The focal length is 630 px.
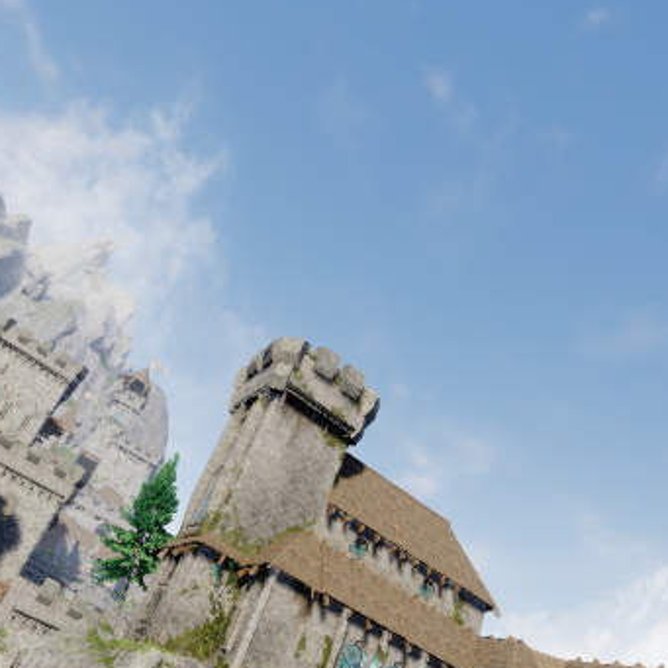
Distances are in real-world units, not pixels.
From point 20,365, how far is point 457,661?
63.7m

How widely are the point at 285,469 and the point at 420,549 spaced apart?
37.5 ft

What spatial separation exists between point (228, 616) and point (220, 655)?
2377 mm

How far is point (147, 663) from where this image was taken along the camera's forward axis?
27629 millimetres

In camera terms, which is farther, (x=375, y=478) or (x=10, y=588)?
(x=10, y=588)

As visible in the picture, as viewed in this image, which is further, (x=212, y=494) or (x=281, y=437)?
(x=281, y=437)

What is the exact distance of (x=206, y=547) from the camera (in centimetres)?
3232

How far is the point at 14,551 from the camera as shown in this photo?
5728 cm

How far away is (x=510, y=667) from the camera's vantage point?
34.0 metres

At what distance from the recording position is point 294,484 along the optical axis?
1453 inches

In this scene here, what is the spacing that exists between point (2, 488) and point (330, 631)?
141 ft

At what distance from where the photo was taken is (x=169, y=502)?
139ft

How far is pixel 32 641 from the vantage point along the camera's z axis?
50.1 meters

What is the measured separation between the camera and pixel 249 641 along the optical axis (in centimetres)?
2854

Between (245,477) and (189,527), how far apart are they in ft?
16.6

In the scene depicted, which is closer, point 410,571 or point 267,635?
point 267,635

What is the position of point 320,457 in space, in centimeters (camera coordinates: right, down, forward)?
(-91, 797, 3867)

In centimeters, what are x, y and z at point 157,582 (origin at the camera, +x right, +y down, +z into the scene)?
(-1038, 1466, 3429)

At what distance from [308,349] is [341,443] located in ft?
21.0

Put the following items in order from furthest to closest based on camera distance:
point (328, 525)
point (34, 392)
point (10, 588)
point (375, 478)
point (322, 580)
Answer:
1. point (34, 392)
2. point (10, 588)
3. point (375, 478)
4. point (328, 525)
5. point (322, 580)

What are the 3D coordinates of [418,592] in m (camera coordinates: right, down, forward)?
(5.53, 17.11, 39.11)

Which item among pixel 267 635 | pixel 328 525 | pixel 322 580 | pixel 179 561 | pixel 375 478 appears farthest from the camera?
pixel 375 478

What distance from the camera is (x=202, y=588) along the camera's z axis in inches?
1234
